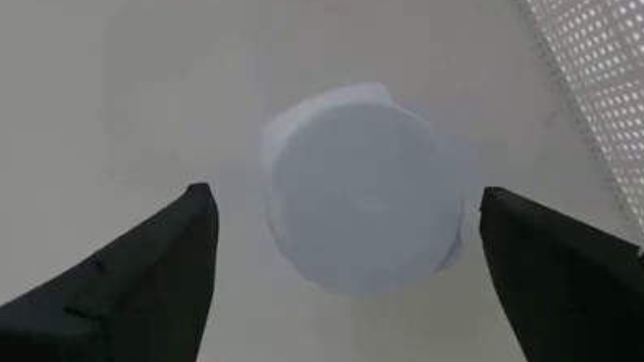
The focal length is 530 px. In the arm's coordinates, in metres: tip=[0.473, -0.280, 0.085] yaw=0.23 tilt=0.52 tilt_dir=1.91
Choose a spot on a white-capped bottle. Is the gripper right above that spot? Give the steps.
White-capped bottle: pixel (364, 189)
Spot straight below the gripper: (360, 208)
Error right in the picture: about 0.001 m
Error up in the picture: about 0.005 m
Picture right, in the arm's axes = (cos(yaw), sin(yaw)) = (cos(0.23), sin(0.23)) = (0.974, 0.228)
Picture up, in the arm's axes = (-sin(yaw), cos(yaw)) = (-0.228, 0.974)
Move = error right * picture right + error up * picture up = 0.001 * (0.974, 0.228) + 0.005 * (-0.228, 0.974) = (0.000, 0.005) m
New position = tip + move = (0.473, -0.280) + (0.000, 0.005) = (0.473, -0.275) m
Distance to move = sqrt(0.000^2 + 0.005^2) = 0.005 m
Lined up (within 0.02 m)? 0.005 < 0.02, so yes
